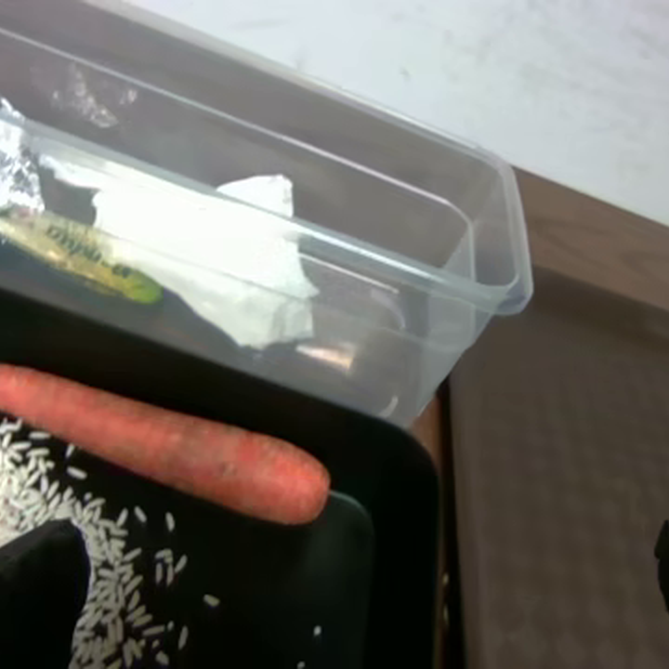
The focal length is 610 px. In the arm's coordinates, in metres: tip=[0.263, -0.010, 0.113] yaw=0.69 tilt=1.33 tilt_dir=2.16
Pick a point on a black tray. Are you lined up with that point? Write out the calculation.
Black tray: pixel (337, 575)
Going straight down, the gripper lands: below the image
Offset right in the image ≈ 0.033 m
Offset up in the image ≈ 0.059 m
Image right, in the arm's axes = (cos(yaw), sin(yaw)) = (cos(0.69), sin(0.69)) = (0.771, 0.637)
Image up, in the arm's axes = (-sin(yaw), cos(yaw)) = (-0.637, 0.771)
Move = offset right × image right + offset up × image up = 0.033 × (0.771, 0.637) + 0.059 × (-0.637, 0.771) = (-0.012, 0.067) m
Goal = tip + move = (0.263, -0.010) + (-0.012, 0.067) = (0.251, 0.057) m
Length of the move = √((-0.012)² + 0.067²) = 0.068 m
Lined up (within 0.02 m)? 0.068 ≥ 0.02, so no
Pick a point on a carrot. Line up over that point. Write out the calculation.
Carrot: pixel (236, 467)
Going straight down, the gripper lands: below the image
Offset right in the image ≈ -0.013 m
Offset up in the image ≈ 0.080 m
Image right, in the arm's axes = (cos(yaw), sin(yaw)) = (cos(0.69), sin(0.69)) = (0.771, 0.637)
Image up, in the arm's axes = (-sin(yaw), cos(yaw)) = (-0.637, 0.771)
Move = offset right × image right + offset up × image up = -0.013 × (0.771, 0.637) + 0.080 × (-0.637, 0.771) = (-0.061, 0.053) m
Goal = tip + move = (0.263, -0.010) + (-0.061, 0.053) = (0.202, 0.043) m
Length of the move = √((-0.061)² + 0.053²) = 0.081 m
Already lined up (within 0.02 m)? 0.081 ≥ 0.02, so no
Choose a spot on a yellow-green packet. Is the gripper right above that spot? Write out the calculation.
Yellow-green packet: pixel (64, 242)
Going straight down, the gripper lands: below the image
Offset right in the image ≈ -0.097 m
Offset up in the image ≈ 0.146 m
Image right, in the arm's axes = (cos(yaw), sin(yaw)) = (cos(0.69), sin(0.69)) = (0.771, 0.637)
Image up, in the arm's axes = (-sin(yaw), cos(yaw)) = (-0.637, 0.771)
Move = offset right × image right + offset up × image up = -0.097 × (0.771, 0.637) + 0.146 × (-0.637, 0.771) = (-0.168, 0.051) m
Goal = tip + move = (0.263, -0.010) + (-0.168, 0.051) = (0.095, 0.041) m
Length of the move = √((-0.168)² + 0.051²) = 0.176 m
Lined up (within 0.02 m)? 0.176 ≥ 0.02, so no
